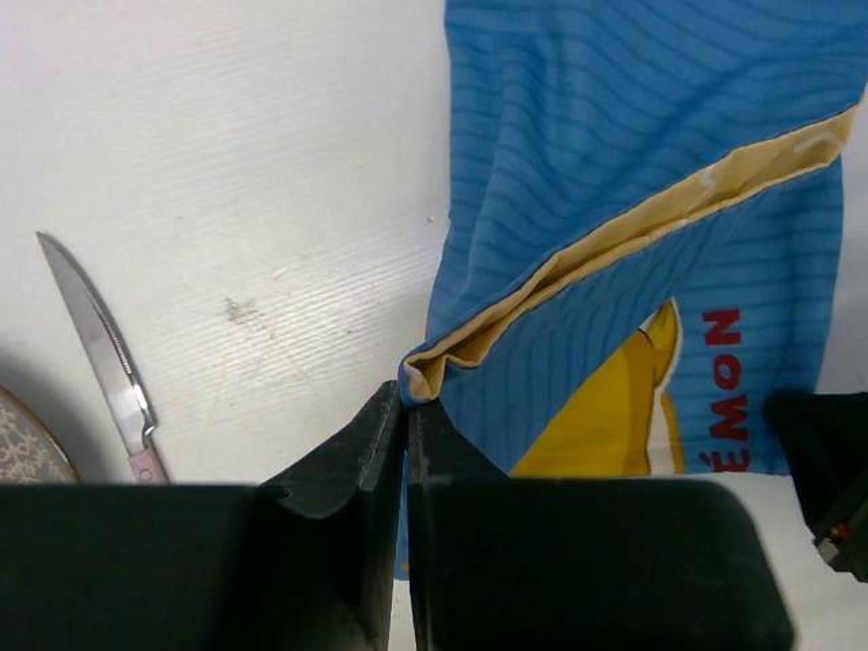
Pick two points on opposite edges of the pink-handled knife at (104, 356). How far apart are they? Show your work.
Physical size ≈ 1.9 cm
Endpoints: (91, 362), (125, 349)
Size in pixels = √((125 - 91)² + (362 - 349)²) = 36 px
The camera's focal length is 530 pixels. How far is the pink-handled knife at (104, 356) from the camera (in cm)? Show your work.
Depth = focal length · physical size / size in pixels = 530 · 1.9 / 36 = 28.0 cm
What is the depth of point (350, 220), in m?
0.27
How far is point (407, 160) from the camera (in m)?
0.27
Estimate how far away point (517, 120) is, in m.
0.26
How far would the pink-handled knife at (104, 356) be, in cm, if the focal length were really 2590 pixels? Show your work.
Depth = focal length · physical size / size in pixels = 2590 · 1.9 / 36 = 136.7 cm
